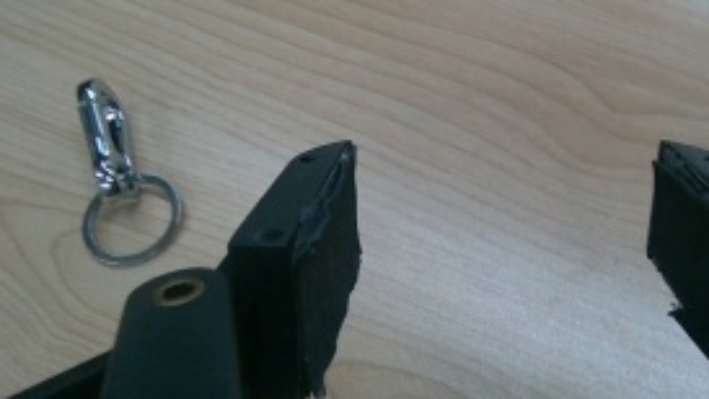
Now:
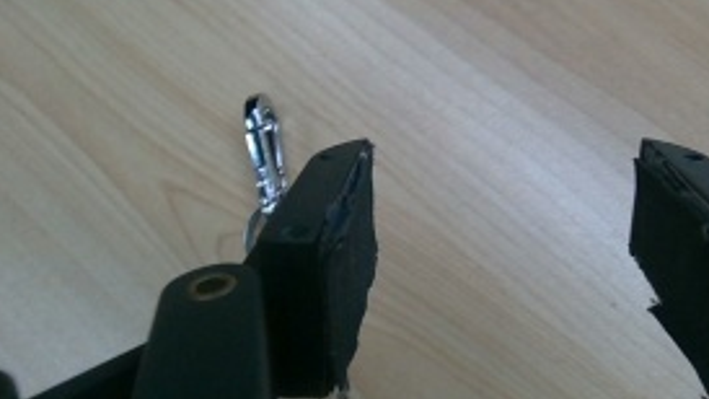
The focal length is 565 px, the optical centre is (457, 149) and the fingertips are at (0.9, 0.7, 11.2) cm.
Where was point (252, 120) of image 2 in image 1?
[86, 100]
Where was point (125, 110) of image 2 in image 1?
out of view
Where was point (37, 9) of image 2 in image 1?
out of view
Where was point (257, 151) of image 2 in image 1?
[87, 124]
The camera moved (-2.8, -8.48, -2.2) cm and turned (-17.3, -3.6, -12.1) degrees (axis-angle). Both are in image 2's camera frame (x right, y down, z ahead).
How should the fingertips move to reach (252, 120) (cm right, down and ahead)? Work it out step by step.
Match in image 1: (86, 100)
Lens distortion: small
With the camera's turn undone = (86, 100) rotated by (17.3, 3.6, 12.1) degrees = (140, -156)
Shift in y = -156 − 120 = -276 px
Pixels from centre = -156 − 149 = -305 px
Depth = (focal length × move down − pixels from centre × move ahead) / shift = (565 × (-8.48) − (-305) × (-2.2)) / (-276) = (-4791.2 − 671) / (-276) = -5462.2 / (-276) = 19.8 cm
Right of the camera = (x − centre x) × depth / focal length = (252 − 457) × 19.8 / 565 = -7.2 cm
Down from the camera = (y − centre y) × depth / focal length = (120 − 149) × 19.8 / 565 = -1.0 cm
From the fingertips = (right, down, depth) − fingertips = (-7.2, -1.0, 19.8) − (0.9, 0.7, 11.2) = (-8.1, -1.7, 8.6) cm
Between the fingers? no
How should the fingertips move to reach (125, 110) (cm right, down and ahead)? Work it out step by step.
Match in image 1: out of view, so can't triangulate
Estimated depth ≈ 21.9 cm
Right of the camera = (x − centre x) × depth / focal length = (125 − 457) × 21.9 / 565 = -12.9 cm
Down from the camera = (y − centre y) × depth / focal length = (110 − 149) × 21.9 / 565 = -1.5 cm
From the fingertips = (right, down, depth) − fingertips = (-12.9, -1.5, 21.9) − (0.9, 0.7, 11.2) = (-13.8, -2.2, 10.7) cm
Between the fingers? no
